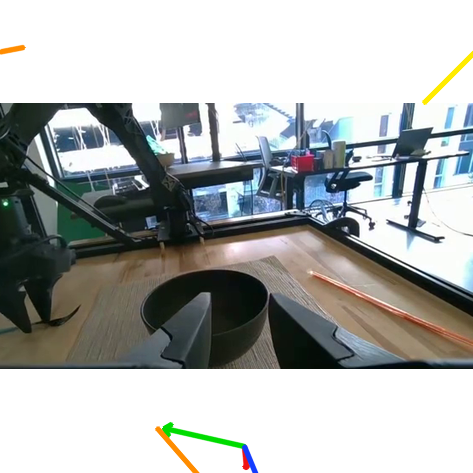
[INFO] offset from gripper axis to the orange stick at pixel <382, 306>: right by 0.230 meters, down by 0.152 meters
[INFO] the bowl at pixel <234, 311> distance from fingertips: 0.268 meters
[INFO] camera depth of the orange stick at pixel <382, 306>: 0.396 meters
